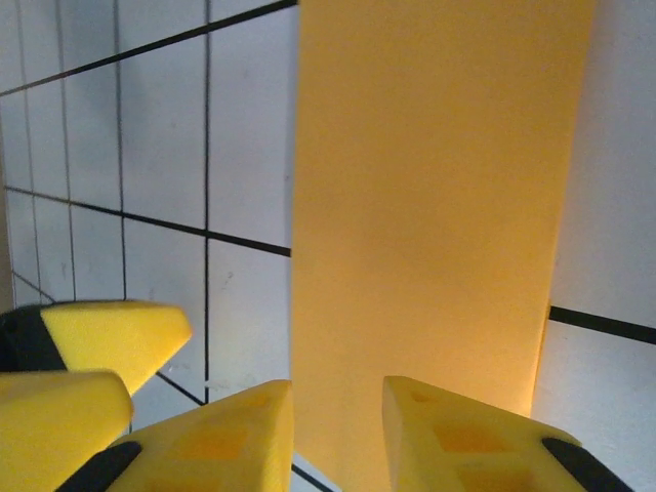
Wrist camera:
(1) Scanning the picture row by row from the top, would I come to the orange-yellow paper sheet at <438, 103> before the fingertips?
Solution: yes
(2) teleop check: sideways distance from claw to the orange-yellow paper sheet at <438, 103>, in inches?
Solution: 1.3 inches right
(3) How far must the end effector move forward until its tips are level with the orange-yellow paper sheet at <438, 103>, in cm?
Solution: roughly 6.4 centimeters
